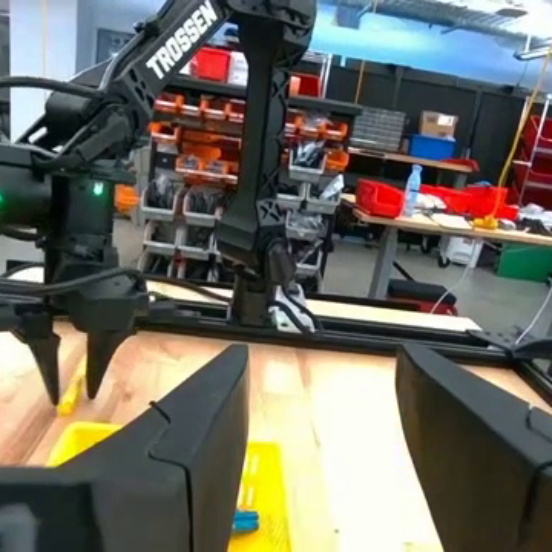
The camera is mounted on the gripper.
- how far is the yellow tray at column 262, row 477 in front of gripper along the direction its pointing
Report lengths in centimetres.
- Around 18.4 centimetres to go.
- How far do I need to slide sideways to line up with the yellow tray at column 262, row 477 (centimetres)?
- Roughly 1.9 centimetres left.
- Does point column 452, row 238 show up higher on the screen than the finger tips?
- Yes.
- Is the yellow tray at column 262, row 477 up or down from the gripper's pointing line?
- It's down in the gripper's frame.
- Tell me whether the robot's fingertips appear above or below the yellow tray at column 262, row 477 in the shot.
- In the shot, the robot's fingertips are above the yellow tray at column 262, row 477.
